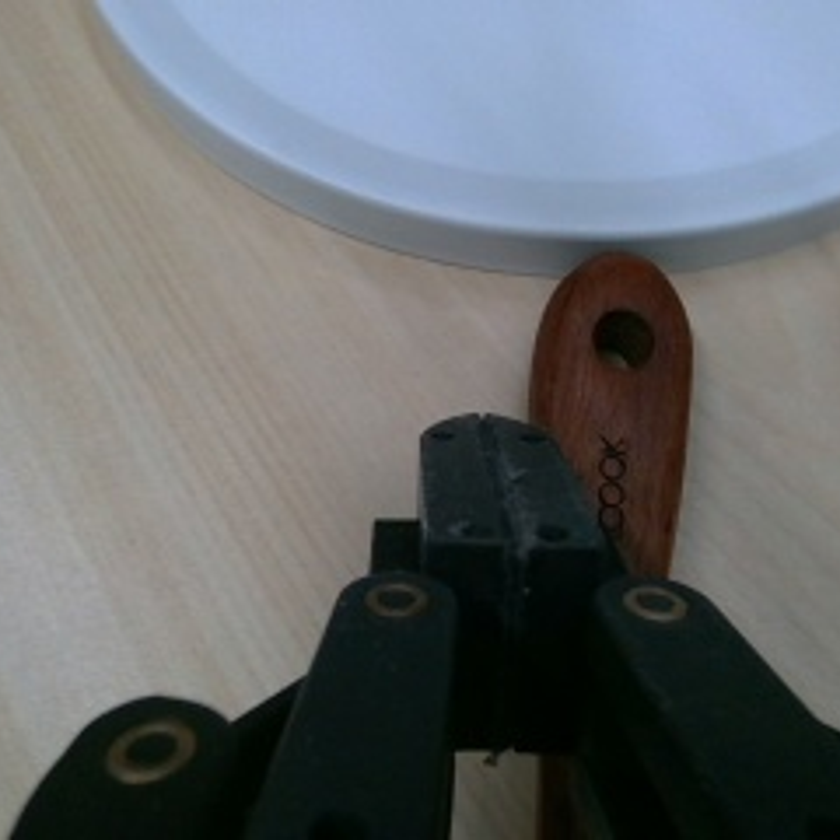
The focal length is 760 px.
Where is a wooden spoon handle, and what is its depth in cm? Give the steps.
Location: (614, 344)
Edge pixels: (528, 404), (689, 419)
Apparent size = √((689 − 528)² + (419 − 404)²) = 162 px
Physical size ≈ 2.0 cm
Distance = focal length × physical size ÷ apparent size = 760 × 2.0 ÷ 162 = 9.4 cm
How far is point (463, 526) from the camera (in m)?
0.08
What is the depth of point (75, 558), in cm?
11.8
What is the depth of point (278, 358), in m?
0.13
